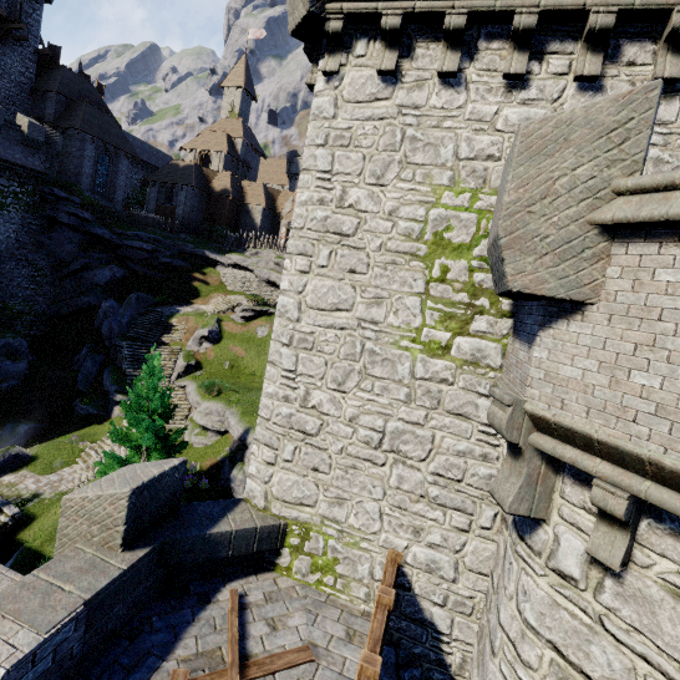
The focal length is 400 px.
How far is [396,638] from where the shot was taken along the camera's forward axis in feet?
23.6

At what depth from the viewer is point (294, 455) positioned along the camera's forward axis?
745cm

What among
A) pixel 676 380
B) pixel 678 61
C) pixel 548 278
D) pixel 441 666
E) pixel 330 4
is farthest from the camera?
pixel 441 666

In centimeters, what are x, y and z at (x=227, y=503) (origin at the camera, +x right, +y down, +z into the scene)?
(-216, 310, 776)

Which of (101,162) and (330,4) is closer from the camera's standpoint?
(330,4)

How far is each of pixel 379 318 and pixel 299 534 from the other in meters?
4.26

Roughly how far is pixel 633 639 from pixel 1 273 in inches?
1573

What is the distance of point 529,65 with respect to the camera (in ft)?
19.4

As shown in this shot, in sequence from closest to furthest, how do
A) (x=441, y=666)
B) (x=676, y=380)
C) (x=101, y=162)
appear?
(x=676, y=380), (x=441, y=666), (x=101, y=162)

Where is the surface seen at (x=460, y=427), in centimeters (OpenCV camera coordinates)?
(195, 141, 662)

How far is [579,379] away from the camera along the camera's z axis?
4239mm

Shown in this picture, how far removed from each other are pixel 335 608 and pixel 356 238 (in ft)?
21.1

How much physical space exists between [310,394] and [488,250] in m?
3.86

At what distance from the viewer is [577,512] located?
4.64m

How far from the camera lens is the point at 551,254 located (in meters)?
4.20

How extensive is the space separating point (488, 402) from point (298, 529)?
163 inches

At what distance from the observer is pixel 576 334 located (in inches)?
169

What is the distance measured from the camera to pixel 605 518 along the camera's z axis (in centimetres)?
426

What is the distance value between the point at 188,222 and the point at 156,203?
4704mm

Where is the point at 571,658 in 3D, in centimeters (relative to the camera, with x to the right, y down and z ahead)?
(252, 347, 460)

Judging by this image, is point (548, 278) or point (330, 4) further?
point (330, 4)

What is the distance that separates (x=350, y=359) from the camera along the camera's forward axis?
7028 mm

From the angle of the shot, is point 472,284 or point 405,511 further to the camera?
point 405,511
